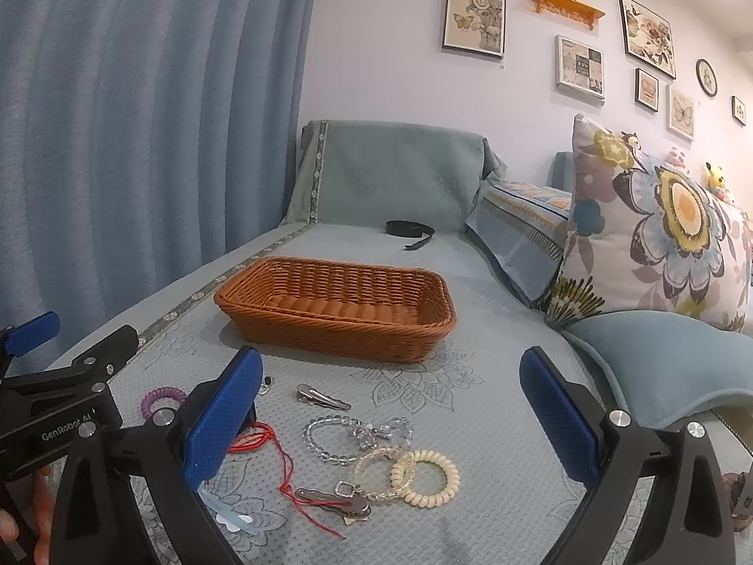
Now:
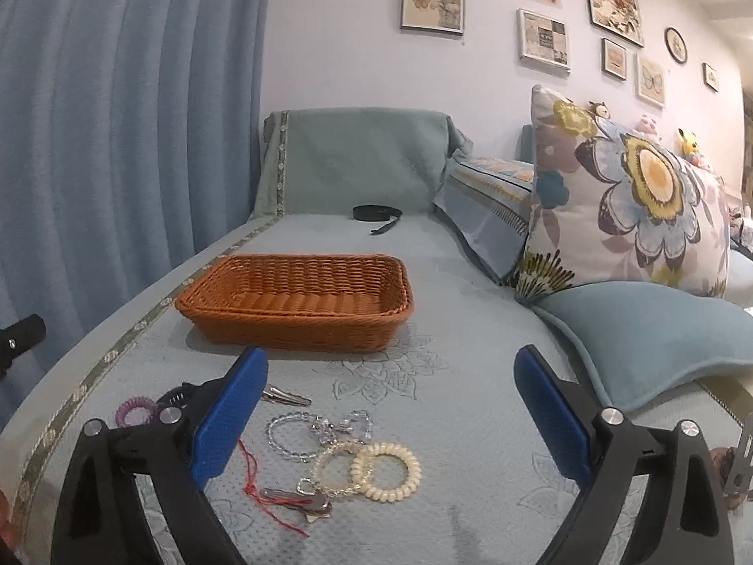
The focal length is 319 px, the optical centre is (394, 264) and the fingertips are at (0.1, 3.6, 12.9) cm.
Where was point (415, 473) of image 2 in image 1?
[454, 481]
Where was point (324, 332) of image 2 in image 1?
[364, 340]
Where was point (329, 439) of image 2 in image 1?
[370, 444]
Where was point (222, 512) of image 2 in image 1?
[253, 510]
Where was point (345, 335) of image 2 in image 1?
[384, 344]
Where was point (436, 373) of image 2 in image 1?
[473, 387]
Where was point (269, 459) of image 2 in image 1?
[305, 460]
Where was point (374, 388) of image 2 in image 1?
[413, 397]
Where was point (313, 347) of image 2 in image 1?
[352, 353]
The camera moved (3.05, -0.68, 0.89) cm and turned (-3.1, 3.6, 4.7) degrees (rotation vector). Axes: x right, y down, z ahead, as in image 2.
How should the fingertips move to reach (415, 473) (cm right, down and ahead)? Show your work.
In image 1: (454, 481)
Lens distortion: too large to triangulate
Depth ≈ 20.9 cm
Right of the camera ≈ 1.6 cm
Down from the camera ≈ 16.3 cm
Offset = (right, down, depth) - fingertips = (1.6, 16.3, 20.9) - (0.1, 3.6, 12.9) = (1.5, 12.7, 8.0) cm
Between the fingers? no
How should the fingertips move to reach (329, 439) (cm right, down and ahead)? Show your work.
In image 1: (370, 444)
Lens distortion: too large to triangulate
Depth ≈ 24.0 cm
Right of the camera ≈ -5.5 cm
Down from the camera ≈ 15.0 cm
Offset = (right, down, depth) - fingertips = (-5.5, 15.0, 24.0) - (0.1, 3.6, 12.9) = (-5.6, 11.4, 11.1) cm
Between the fingers? no
